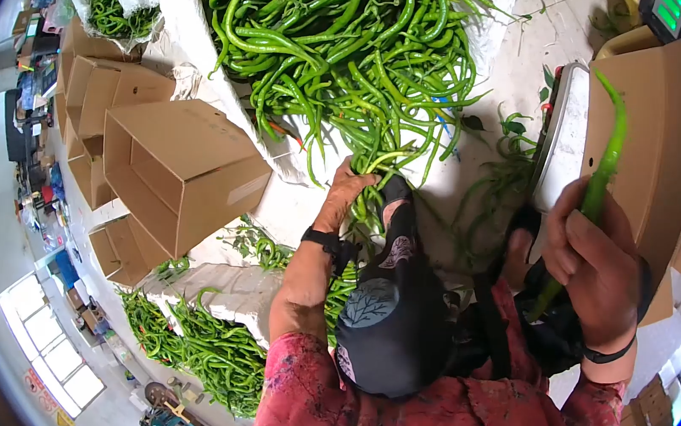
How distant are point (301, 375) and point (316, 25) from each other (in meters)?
0.547

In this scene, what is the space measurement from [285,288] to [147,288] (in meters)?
0.839

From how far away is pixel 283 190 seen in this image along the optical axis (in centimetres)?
69.2

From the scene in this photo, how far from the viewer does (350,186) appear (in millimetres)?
486

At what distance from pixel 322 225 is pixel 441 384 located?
31.2 cm

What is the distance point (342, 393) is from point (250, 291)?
0.481 metres

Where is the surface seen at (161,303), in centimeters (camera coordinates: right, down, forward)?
(-64.5, 34.1, 73.9)

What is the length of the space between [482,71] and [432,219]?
14.51 inches

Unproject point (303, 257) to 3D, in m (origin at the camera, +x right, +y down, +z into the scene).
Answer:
(-0.059, 0.071, 0.409)

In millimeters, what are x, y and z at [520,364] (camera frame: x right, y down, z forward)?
(263, 238, 273)

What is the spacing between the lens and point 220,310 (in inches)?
24.10

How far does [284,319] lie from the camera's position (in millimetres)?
337

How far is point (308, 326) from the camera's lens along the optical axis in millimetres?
342

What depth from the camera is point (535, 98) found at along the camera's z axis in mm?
424

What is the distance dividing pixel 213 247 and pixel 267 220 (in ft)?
0.998

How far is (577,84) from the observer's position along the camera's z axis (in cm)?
31.1

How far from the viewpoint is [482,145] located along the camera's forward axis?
1.656ft

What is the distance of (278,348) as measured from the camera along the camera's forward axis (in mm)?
296
